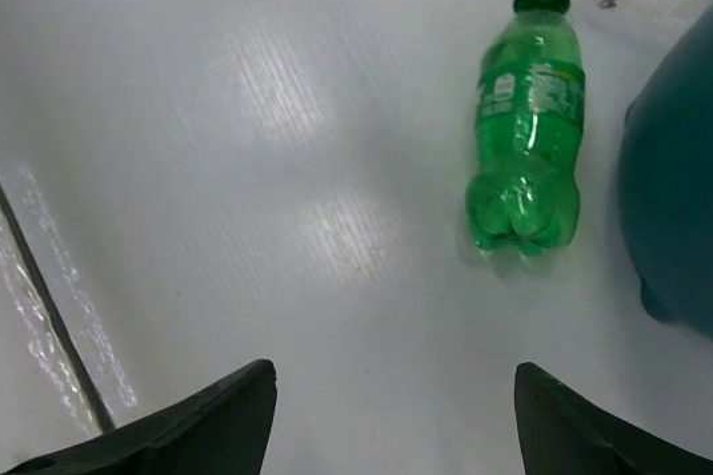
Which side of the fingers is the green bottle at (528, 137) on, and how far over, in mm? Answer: From here, 62 mm to the right.
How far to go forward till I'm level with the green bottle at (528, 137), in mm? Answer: 152 mm along the approach axis.
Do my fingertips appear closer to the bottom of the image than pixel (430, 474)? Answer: No.
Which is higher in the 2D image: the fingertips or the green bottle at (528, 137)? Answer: The green bottle at (528, 137) is higher in the 2D image.
